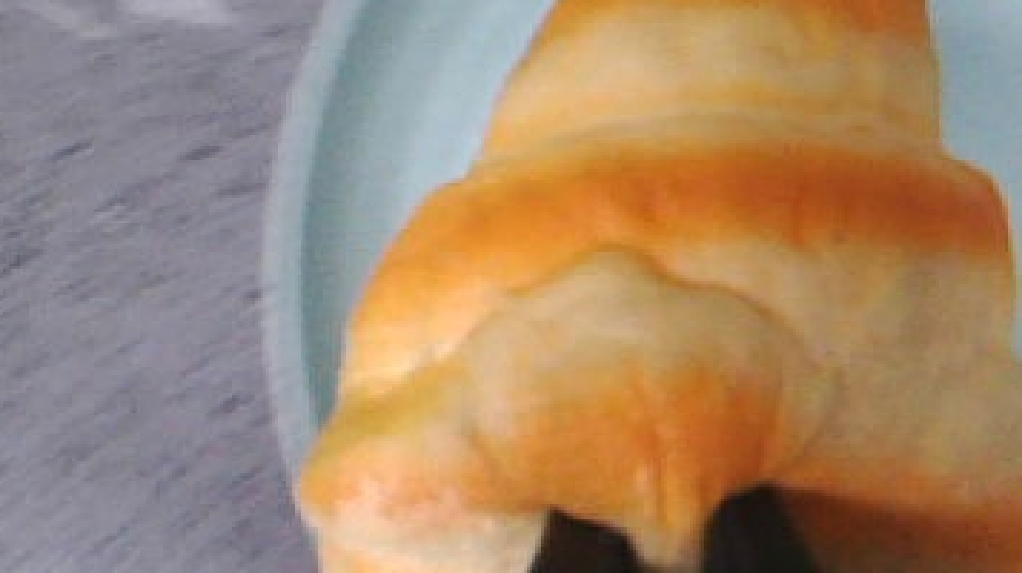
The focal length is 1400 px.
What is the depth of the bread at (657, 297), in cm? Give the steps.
Actual span ≈ 6.2 cm
Opposite edges: (358, 303), (1017, 291)
Span in the image = √((1017 - 358)² + (303 - 291)²) = 659 px
Depth = focal length × actual span / span in the image = 1400 × 6.2 / 659 = 13.2 cm
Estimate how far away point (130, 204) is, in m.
0.227
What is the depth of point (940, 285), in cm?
12.8
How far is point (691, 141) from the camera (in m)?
0.128
